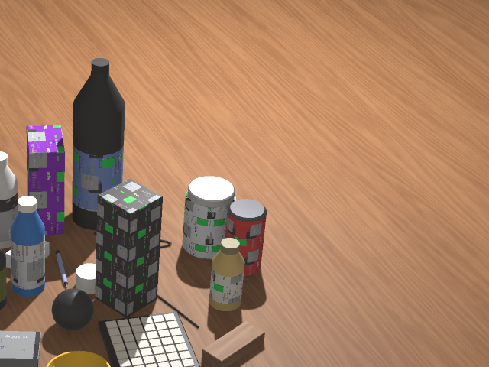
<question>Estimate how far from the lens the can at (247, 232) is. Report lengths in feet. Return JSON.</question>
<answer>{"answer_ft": 7.0}</answer>
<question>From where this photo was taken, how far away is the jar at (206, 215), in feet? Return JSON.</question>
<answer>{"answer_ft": 7.1}</answer>
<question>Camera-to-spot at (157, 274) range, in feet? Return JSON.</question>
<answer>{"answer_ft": 6.8}</answer>
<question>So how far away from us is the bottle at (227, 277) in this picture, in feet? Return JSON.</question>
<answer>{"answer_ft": 6.7}</answer>
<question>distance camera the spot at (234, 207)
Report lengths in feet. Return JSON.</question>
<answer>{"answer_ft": 7.0}</answer>
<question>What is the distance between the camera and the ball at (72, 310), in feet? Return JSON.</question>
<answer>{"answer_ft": 6.5}</answer>
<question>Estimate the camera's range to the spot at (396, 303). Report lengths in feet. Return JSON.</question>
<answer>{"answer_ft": 7.0}</answer>
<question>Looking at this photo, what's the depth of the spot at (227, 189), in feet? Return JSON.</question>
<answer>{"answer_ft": 7.1}</answer>
